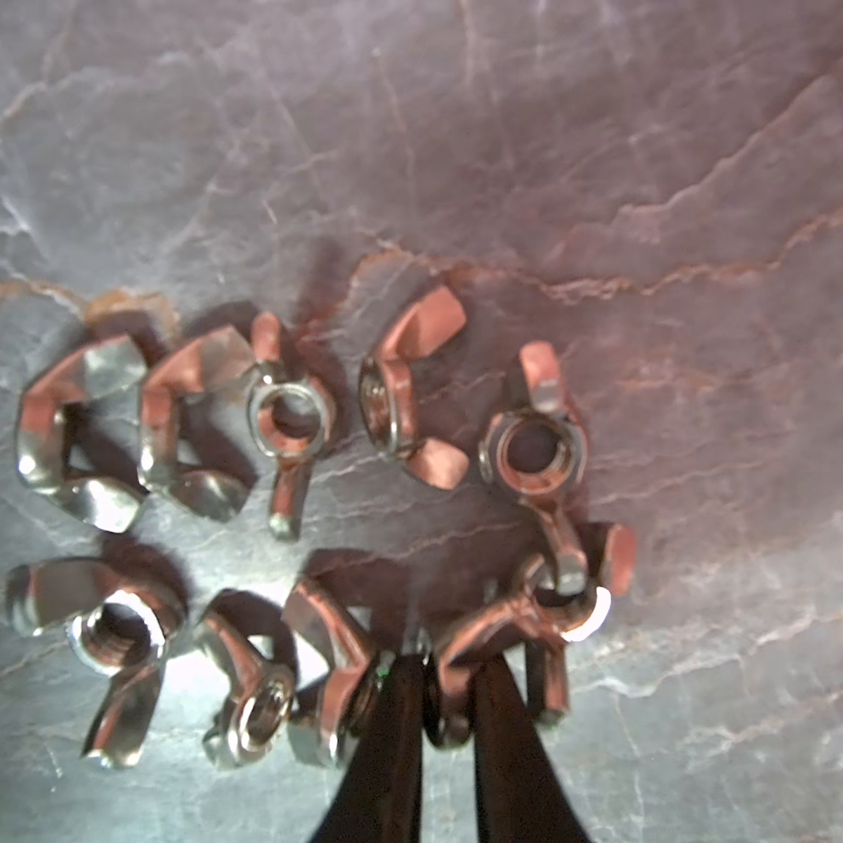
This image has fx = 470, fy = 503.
Robot, how far are your fingertips from the wing nut at column 478, row 634 (cm)? 1.4 cm
